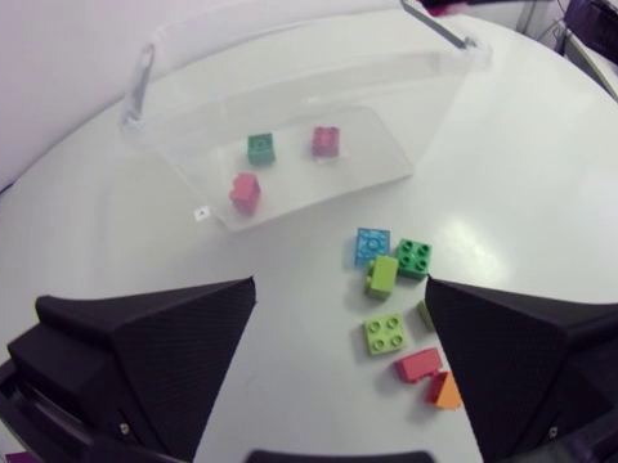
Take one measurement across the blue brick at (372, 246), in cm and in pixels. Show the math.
True size ≈ 3.2 cm
Endpoints: (355, 246), (389, 246)
Size in the image = 389 − 355 = 34 px
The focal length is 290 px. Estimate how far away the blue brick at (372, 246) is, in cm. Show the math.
Distance = focal length × true size ÷ size in the image = 290 × 3.2 ÷ 34 = 27.3 cm
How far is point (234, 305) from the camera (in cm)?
8.9
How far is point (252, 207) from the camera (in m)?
0.273
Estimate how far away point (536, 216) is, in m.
0.313
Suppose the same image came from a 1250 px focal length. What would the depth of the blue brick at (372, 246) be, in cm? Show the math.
Distance = focal length × true size ÷ size in the image = 1250 × 3.2 ÷ 34 = 117.6 cm
